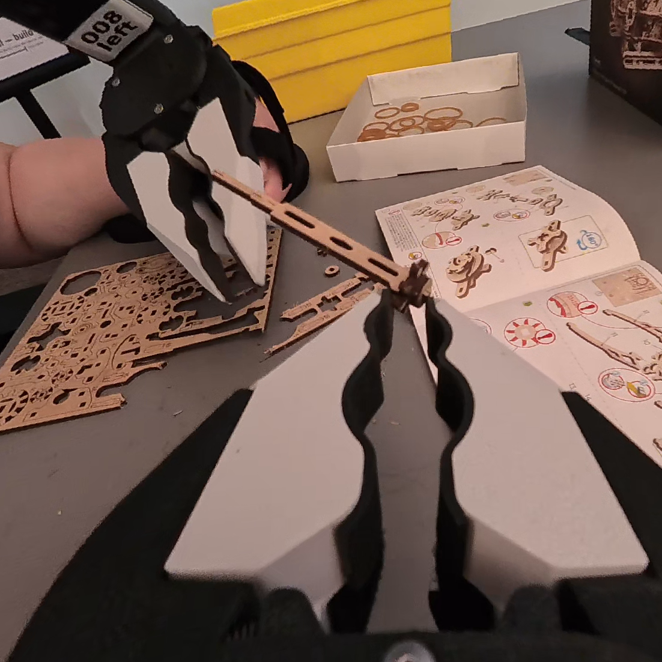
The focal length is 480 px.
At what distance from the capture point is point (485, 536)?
0.065 meters

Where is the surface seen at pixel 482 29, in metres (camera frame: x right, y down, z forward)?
(0.233, -0.450, 0.696)

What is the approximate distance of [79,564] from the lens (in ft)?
0.235

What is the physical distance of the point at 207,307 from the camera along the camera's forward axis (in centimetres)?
35.4

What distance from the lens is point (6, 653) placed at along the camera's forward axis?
0.214 meters

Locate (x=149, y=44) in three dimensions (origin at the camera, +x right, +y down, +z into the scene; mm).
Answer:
(-97, -161, 299)

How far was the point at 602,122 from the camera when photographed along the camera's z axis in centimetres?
39.6

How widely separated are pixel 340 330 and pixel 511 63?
509 mm

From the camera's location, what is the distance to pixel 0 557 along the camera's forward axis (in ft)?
0.821

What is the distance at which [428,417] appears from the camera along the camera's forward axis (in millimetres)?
230

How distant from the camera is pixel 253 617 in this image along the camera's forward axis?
0.063 meters

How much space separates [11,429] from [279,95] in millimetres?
434

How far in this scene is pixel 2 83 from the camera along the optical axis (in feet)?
2.847

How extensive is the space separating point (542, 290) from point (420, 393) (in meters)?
0.101

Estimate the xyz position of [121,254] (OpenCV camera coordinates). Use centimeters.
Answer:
(-16.9, -6.4, 45.0)
